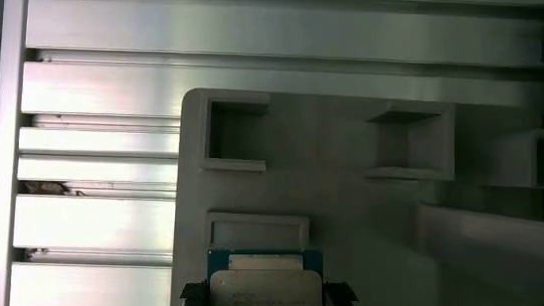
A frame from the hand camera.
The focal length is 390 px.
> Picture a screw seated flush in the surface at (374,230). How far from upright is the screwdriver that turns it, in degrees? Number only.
1
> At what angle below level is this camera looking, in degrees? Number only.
84
